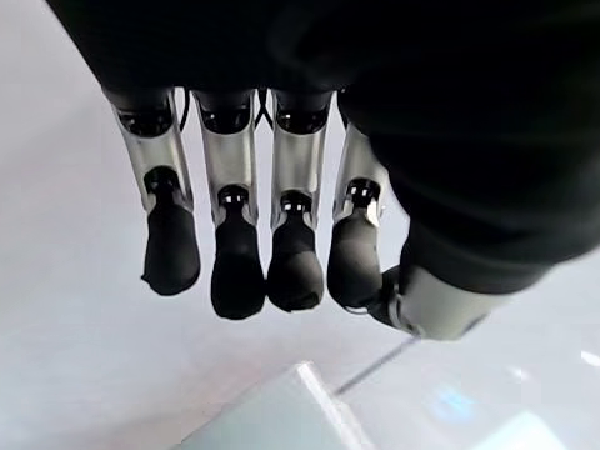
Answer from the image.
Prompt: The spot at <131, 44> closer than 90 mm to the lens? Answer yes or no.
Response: Yes

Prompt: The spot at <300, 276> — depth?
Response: Approx. 118 mm

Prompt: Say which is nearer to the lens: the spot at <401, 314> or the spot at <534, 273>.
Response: The spot at <534, 273>

